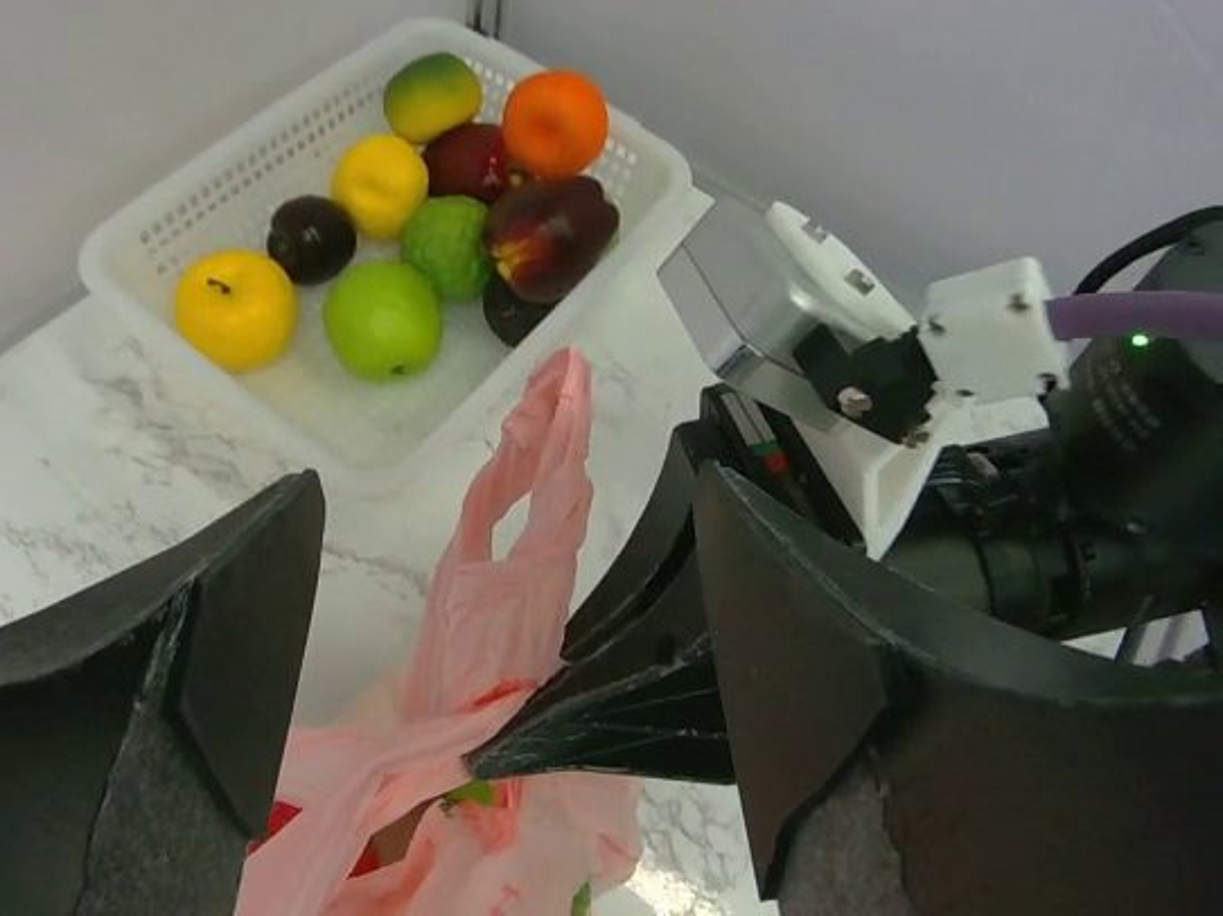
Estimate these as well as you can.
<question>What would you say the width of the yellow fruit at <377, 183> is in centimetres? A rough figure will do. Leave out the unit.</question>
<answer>7</answer>
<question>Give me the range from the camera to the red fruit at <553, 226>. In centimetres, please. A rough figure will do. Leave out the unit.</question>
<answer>55</answer>
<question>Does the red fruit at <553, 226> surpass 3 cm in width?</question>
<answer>Yes.</answer>
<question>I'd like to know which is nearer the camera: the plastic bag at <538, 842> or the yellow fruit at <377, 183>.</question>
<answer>plastic bag</answer>
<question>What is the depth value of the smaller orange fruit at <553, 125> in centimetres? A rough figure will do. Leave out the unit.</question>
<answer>60</answer>
